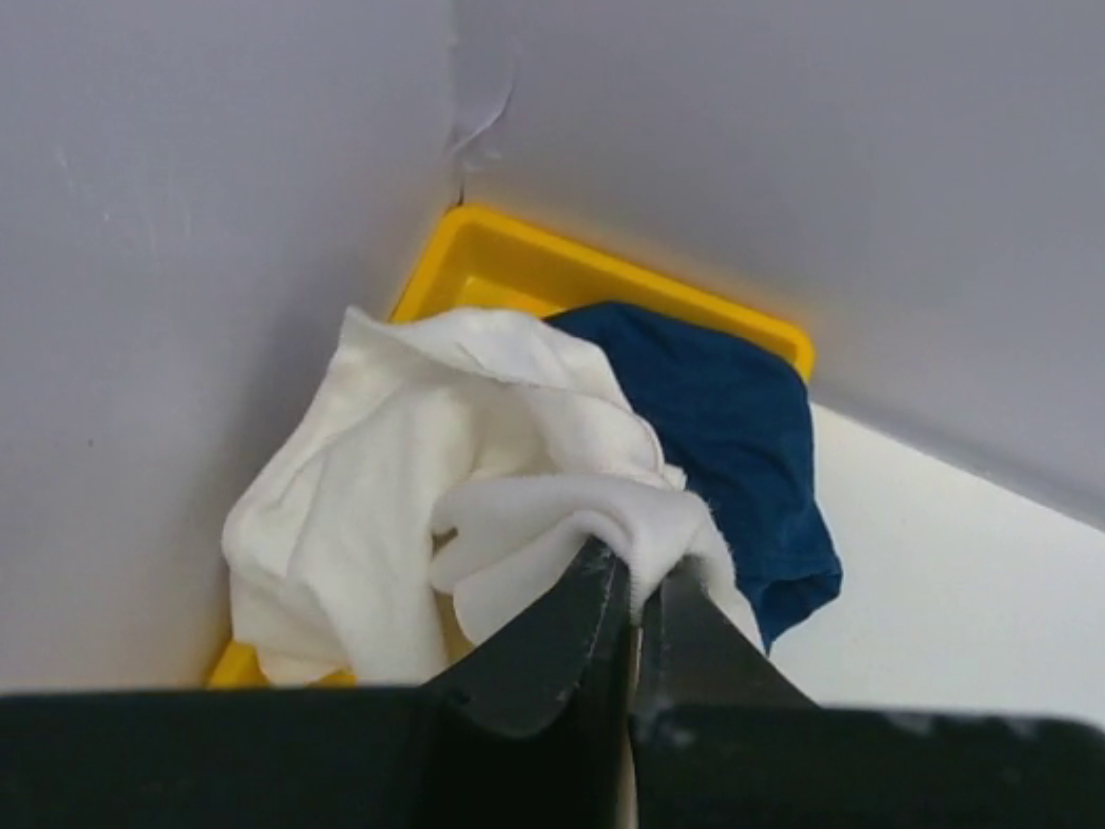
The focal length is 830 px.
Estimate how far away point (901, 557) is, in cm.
56.3
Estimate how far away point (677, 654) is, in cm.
8.6
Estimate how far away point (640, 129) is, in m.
0.42
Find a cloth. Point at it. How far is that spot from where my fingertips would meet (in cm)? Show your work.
Where the fingertips would meet: pixel (642, 543), depth ≈ 14.9 cm
Cloth: pixel (724, 401), depth ≈ 50.2 cm
Ahead = object depth - fingertip depth = 50.2 - 14.9 = 35.3 cm
Right of the fingertips ≈ 3.7 cm
Down from the fingertips ≈ -4.5 cm
Total distance = √(ahead² + right² + down²) = √(35.3² + 3.7² + (-4.5)²) = 35.8 cm
